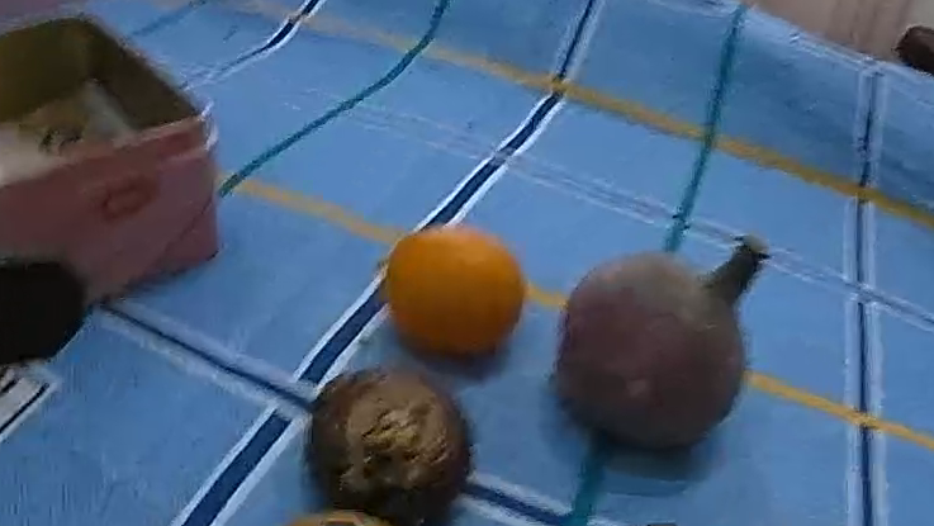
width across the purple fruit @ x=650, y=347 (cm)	4.5
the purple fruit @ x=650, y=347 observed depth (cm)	17.9
